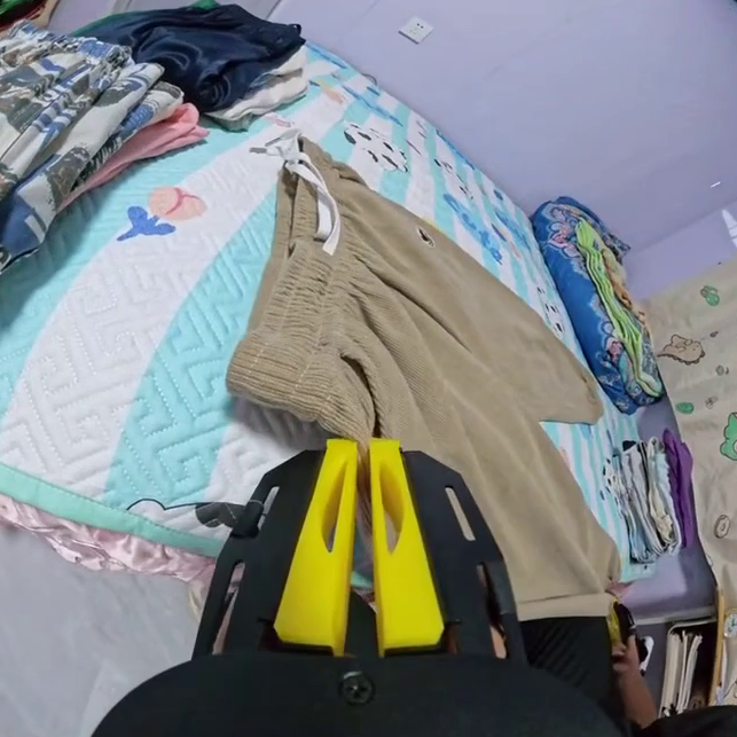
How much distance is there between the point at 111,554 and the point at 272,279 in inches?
10.04

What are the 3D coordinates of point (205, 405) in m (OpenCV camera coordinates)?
(-0.112, 0.021, 0.204)

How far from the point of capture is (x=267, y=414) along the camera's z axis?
22.9 cm

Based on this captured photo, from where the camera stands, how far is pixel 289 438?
0.768ft

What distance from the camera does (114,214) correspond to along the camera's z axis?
20.7 centimetres

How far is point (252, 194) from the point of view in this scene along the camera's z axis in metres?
0.337

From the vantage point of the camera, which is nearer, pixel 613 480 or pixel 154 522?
pixel 154 522

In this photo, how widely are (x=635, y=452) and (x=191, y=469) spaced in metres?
1.274

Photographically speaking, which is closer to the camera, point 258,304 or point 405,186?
point 258,304

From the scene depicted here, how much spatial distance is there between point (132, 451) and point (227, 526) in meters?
0.084

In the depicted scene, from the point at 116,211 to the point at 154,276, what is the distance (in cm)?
8.2

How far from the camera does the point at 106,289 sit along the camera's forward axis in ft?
0.604

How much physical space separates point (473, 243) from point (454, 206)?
126mm

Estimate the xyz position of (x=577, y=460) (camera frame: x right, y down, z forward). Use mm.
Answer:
(479, 186, 623)

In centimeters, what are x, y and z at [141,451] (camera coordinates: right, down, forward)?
(-14.4, 4.5, 16.8)

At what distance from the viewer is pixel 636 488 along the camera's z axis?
807 millimetres

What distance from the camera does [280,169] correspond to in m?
0.405

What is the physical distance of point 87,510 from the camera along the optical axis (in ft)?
0.461

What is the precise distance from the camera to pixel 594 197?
1.458 m

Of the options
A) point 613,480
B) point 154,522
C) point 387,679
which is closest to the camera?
point 387,679

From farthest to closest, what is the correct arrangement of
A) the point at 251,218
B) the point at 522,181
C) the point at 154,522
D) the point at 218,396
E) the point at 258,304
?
the point at 522,181, the point at 251,218, the point at 258,304, the point at 218,396, the point at 154,522

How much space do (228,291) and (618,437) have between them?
146.5 cm

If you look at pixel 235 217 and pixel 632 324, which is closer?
pixel 235 217
